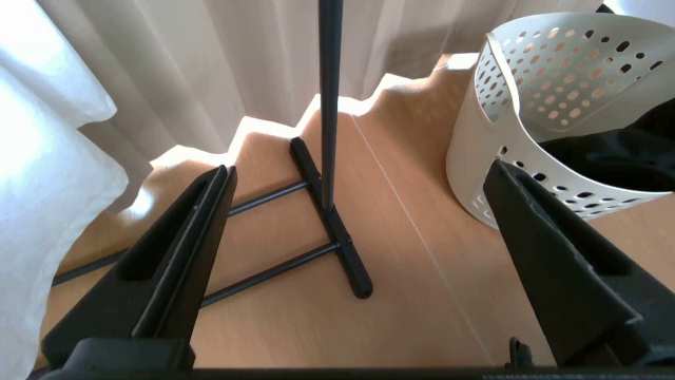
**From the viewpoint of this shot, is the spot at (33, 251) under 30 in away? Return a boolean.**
true

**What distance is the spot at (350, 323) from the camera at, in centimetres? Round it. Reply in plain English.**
From the viewpoint of this photo, the spot at (350, 323) is 71 cm away.

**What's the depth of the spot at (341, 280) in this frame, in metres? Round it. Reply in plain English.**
The estimated depth of the spot at (341, 280) from the camera is 0.74 m.

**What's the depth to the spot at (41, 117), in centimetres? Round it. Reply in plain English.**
From the lens, the spot at (41, 117) is about 35 cm away.

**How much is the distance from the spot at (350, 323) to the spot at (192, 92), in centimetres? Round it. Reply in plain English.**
Between the spot at (350, 323) and the spot at (192, 92), the distance is 54 cm.

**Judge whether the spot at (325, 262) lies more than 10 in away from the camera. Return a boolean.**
true

